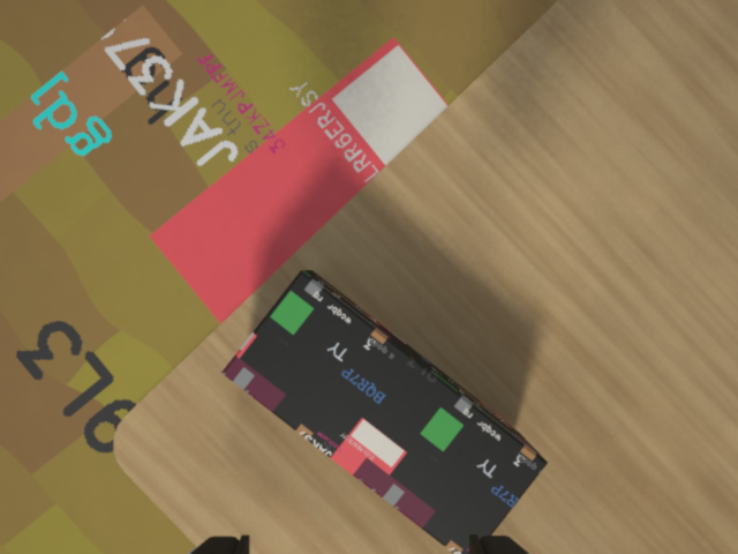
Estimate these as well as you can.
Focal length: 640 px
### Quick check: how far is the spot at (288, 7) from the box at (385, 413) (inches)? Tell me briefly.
approx 5.3 in

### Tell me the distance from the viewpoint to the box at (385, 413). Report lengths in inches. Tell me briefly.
Roughly 6.7 in from the viewpoint.

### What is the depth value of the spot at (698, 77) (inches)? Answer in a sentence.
The camera is 8.2 in from the spot at (698, 77).

